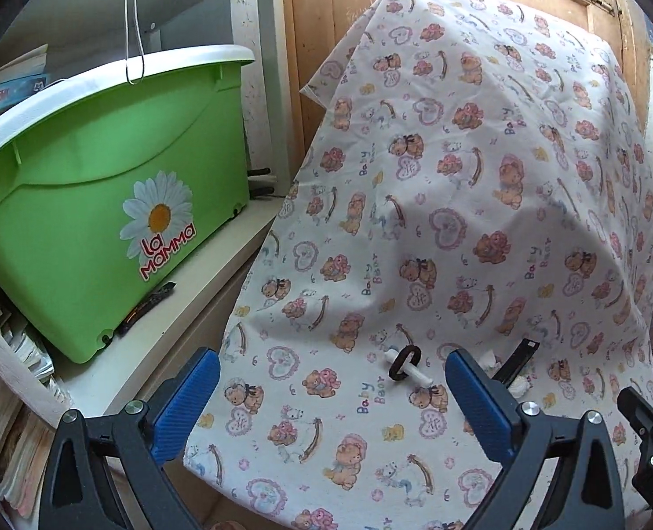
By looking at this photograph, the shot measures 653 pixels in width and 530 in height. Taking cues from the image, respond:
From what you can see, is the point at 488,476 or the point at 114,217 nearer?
the point at 488,476

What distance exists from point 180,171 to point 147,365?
0.750 feet

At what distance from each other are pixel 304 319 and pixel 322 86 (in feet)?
1.084

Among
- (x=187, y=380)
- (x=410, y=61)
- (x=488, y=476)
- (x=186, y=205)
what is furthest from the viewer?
(x=186, y=205)

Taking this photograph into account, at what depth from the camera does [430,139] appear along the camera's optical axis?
22.9cm

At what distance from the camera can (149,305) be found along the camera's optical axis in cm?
27.6

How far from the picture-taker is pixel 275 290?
0.974 feet

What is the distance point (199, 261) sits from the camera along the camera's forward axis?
13.57 inches

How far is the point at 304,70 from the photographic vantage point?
458 millimetres

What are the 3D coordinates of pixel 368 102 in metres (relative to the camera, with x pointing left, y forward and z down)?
(-0.049, 0.276, -0.194)

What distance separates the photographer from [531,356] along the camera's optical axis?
0.208 metres

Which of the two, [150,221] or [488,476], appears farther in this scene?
[150,221]

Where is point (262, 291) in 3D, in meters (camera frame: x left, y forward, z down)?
(0.073, 0.302, 0.030)

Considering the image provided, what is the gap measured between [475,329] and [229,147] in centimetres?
39.2

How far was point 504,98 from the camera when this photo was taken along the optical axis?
17.5 centimetres

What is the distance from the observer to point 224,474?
0.158 meters

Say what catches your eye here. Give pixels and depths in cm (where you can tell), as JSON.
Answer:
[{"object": "green lidded bin", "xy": [95, 225]}, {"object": "wooden door", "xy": [315, 36]}, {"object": "white stick", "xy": [405, 364], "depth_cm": 22.1}, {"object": "white shelf", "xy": [192, 330], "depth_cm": 30.2}, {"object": "flat black strip", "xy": [515, 361], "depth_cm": 19.9}, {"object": "teddy-bear-print cloth", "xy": [421, 251], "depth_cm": 23.1}]

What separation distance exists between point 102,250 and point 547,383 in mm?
477
